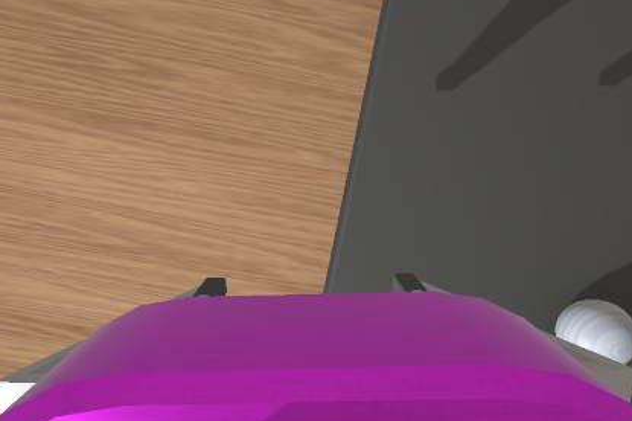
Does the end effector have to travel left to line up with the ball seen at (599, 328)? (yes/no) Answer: no
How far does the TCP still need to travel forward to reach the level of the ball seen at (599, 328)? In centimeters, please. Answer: 5.4 cm in the pointing direction.
